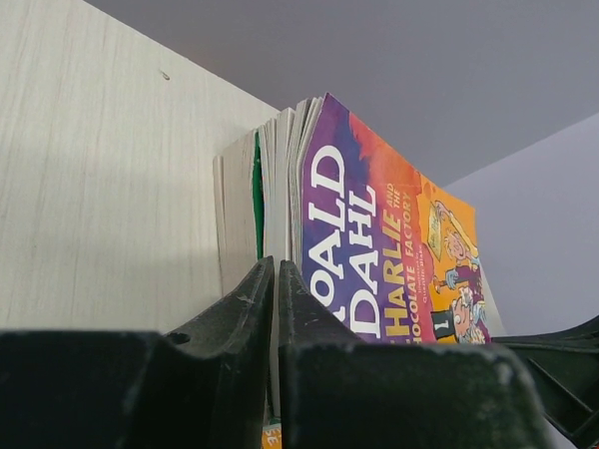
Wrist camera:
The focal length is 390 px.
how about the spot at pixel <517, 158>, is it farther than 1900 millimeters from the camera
no
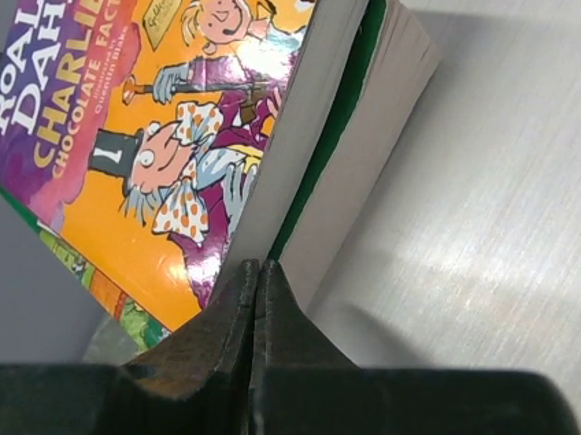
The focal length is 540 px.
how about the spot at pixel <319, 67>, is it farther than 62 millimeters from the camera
yes
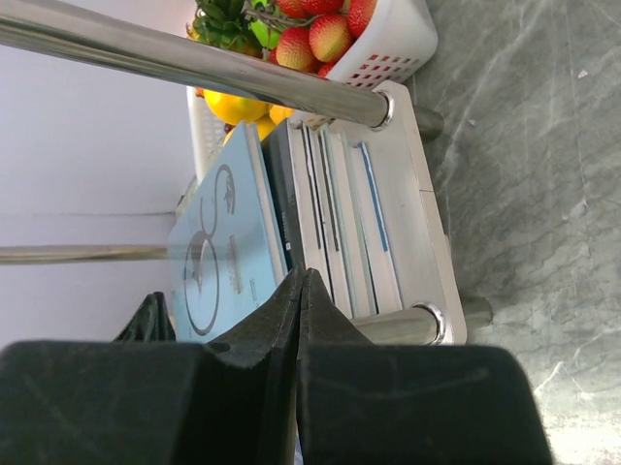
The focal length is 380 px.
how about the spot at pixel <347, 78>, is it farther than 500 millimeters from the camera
no
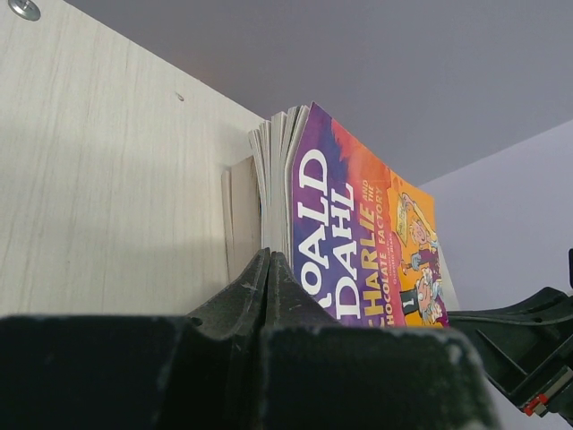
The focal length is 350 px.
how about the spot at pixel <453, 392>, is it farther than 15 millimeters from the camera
yes
